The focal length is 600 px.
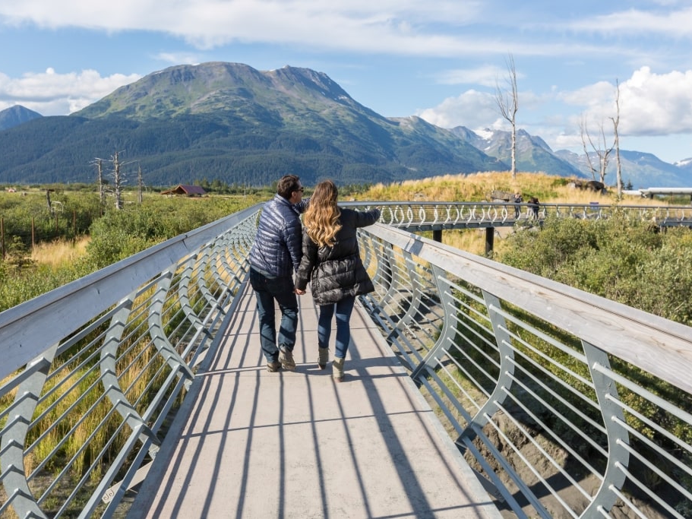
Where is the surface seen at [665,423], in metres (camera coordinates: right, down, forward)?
(4.34, 2.23, 8.15)

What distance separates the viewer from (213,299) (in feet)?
22.9

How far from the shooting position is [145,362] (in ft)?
22.5

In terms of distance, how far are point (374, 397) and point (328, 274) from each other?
981 mm

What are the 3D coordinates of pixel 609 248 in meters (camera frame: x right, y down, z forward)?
(6.29, -0.25, 14.31)

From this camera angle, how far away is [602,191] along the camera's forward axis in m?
45.6

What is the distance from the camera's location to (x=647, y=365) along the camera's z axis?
5.75ft

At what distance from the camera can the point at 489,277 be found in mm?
3109

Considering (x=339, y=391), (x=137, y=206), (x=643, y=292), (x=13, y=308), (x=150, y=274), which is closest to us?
(x=13, y=308)

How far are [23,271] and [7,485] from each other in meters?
16.4

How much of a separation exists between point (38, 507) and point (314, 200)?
278cm

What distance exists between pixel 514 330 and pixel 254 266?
7.60 metres

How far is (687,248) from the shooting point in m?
12.0

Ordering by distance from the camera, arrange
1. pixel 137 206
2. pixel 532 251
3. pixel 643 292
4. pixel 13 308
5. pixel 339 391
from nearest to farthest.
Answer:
pixel 13 308
pixel 339 391
pixel 643 292
pixel 532 251
pixel 137 206

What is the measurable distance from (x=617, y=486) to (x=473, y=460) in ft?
17.5

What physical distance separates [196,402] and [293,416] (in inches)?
29.9

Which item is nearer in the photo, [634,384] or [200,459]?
[634,384]

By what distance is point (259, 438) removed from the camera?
364 centimetres

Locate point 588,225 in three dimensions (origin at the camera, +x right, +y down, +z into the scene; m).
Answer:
(7.85, -1.11, 19.42)

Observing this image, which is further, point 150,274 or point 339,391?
point 339,391

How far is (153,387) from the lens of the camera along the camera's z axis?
621cm

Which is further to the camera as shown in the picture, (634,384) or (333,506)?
(333,506)

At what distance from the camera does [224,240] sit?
918 cm
